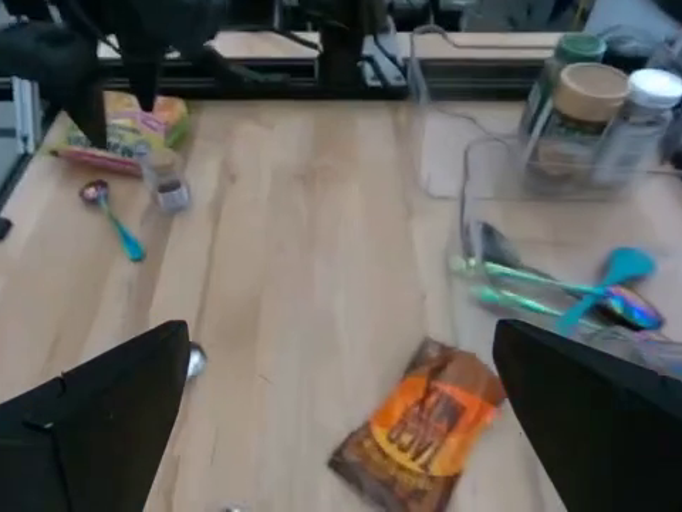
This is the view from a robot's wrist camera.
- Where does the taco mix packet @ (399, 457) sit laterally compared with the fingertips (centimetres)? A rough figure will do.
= right by 6
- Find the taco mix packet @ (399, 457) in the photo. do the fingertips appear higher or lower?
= higher
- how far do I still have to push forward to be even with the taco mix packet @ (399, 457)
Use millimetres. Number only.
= 140
